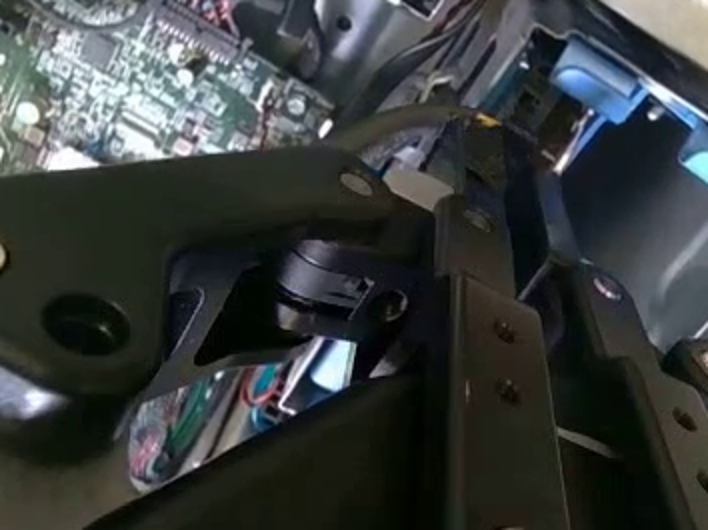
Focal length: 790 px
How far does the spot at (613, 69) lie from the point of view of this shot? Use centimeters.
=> 15
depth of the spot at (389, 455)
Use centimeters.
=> 8
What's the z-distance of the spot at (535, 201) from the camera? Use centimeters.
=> 14
